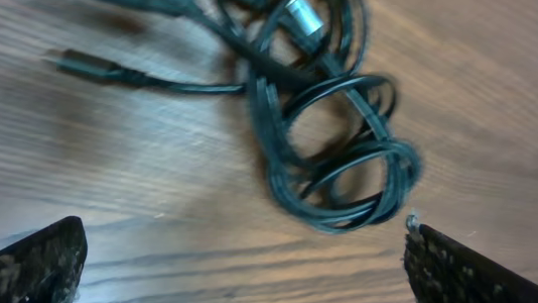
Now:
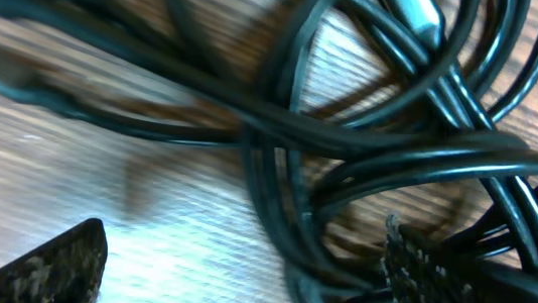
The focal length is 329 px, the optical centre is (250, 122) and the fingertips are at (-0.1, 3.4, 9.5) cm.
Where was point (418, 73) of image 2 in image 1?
[312, 56]
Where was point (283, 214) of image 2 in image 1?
[272, 122]
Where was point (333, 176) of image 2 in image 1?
[291, 101]
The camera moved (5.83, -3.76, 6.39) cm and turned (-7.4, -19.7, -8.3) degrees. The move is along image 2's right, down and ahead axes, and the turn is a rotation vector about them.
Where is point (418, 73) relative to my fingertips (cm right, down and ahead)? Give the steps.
In image 1: (312, 56)
Lens distortion: small
Without the rotation = (312, 56) rotated by (7.4, 19.7, 8.3) degrees = (462, 18)
Parallax in y = 18 − 73 = -55 px
Pixels from centre = 18 − 122 = -104 px
Depth = (focal length × move down − pixels from centre × move ahead) / parallax = (329 × (-3.76) − (-104) × 6.39) / (-55) = (-1237.04 − (-664.56)) / (-55) = -572.48 / (-55) = 10.4 cm
Right of the camera = (x − centre x) × depth / focal length = (418 − 250) × 10.4 / 329 = 5.3 cm
Down from the camera = (y − centre y) × depth / focal length = (73 − 122) × 10.4 / 329 = -1.5 cm
From the fingertips = (right, down, depth) − fingertips = (5.3, -1.5, 10.4) − (-0.1, 3.4, 9.5) = (5.4, -4.9, 0.9) cm
If I closed now, would that point be between the fingertips? no
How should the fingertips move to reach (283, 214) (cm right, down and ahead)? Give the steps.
In image 1: (272, 122)
Lens distortion: small
Without the rotation = (272, 122) rotated by (7.4, 19.7, 8.3) degrees = (397, 89)
Parallax in y = 89 − 214 = -125 px
Pixels from centre = 89 − 122 = -33 px
Depth = (focal length × move down − pixels from centre × move ahead) / parallax = (329 × (-3.76) − (-33) × 6.39) / (-125) = (-1237.04 − (-210.87)) / (-125) = -1026.17 / (-125) = 8.2 cm
Right of the camera = (x − centre x) × depth / focal length = (283 − 250) × 8.2 / 329 = 0.8 cm
Down from the camera = (y − centre y) × depth / focal length = (214 − 122) × 8.2 / 329 = 2.3 cm
From the fingertips = (right, down, depth) − fingertips = (0.8, 2.3, 8.2) − (-0.1, 3.4, 9.5) = (0.9, -1.1, -1.3) cm
If I closed now, would that point be between the fingertips? maybe
